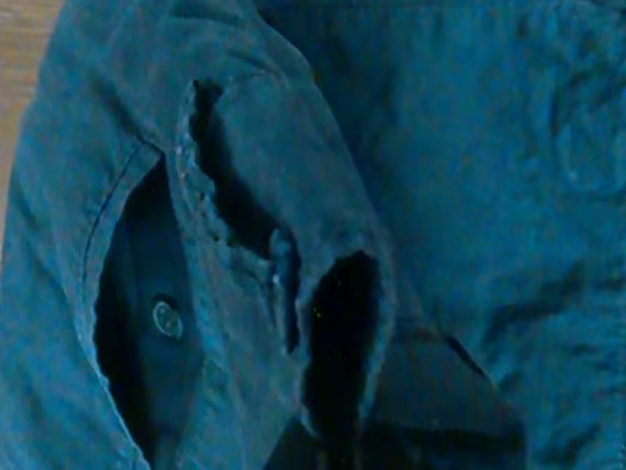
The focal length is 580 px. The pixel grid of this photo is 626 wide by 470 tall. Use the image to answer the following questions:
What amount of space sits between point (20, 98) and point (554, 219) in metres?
0.27

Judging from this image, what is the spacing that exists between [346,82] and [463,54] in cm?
4.8

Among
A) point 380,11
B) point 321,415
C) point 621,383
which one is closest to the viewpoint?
point 321,415

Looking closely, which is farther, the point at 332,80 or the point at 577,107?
the point at 332,80

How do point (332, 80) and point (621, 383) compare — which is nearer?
point (621, 383)

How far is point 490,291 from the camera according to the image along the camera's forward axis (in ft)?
0.72

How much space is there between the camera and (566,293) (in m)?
0.21

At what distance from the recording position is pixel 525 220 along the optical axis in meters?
0.21

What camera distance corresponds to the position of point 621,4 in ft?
0.66

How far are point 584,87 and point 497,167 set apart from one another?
4.2cm

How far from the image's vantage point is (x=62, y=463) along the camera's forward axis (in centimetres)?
24.4

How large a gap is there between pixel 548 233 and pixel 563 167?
0.082ft

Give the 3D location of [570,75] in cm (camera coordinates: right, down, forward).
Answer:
(9.5, -5.9, 20.7)

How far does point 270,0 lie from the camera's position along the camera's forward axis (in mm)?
249

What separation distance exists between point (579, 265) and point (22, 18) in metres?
0.30

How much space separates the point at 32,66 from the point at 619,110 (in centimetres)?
27.8

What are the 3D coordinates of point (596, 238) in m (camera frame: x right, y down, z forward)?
(0.104, 0.001, 0.207)

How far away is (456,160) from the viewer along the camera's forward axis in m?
0.22

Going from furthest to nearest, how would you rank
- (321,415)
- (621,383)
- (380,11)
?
(380,11), (621,383), (321,415)

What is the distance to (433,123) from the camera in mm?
225

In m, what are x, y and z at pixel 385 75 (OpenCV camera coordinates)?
(0.030, -0.065, 0.231)

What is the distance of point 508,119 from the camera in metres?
0.21
